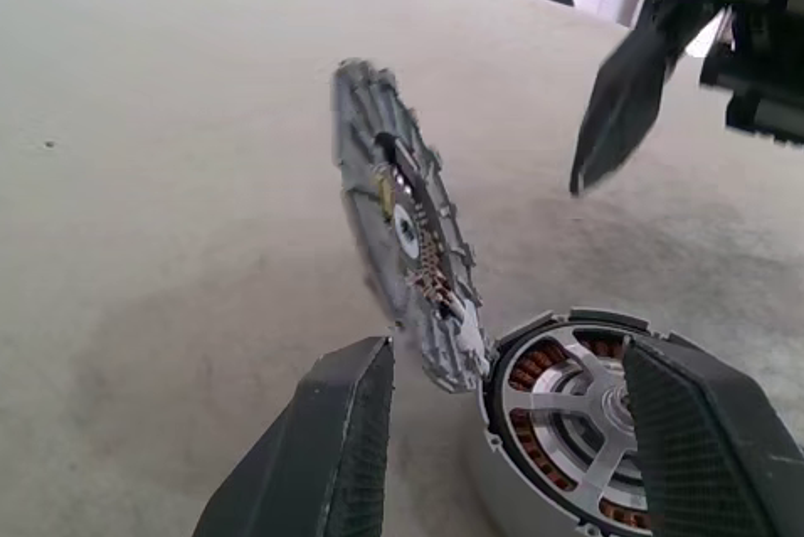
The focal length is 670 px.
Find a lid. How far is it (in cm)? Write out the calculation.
Position in the image: (402, 214)
Edges: (355, 60), (458, 391)
Apparent size = sqrt((458 - 355)^2 + (391 - 60)^2) = 347 px
Real size: about 8.0 cm
Distance from the camera = focal length * real size / apparent size = 670 * 8.0 / 347 = 15.4 cm
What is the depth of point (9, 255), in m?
0.221
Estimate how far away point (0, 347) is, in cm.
19.0
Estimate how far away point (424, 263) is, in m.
0.162
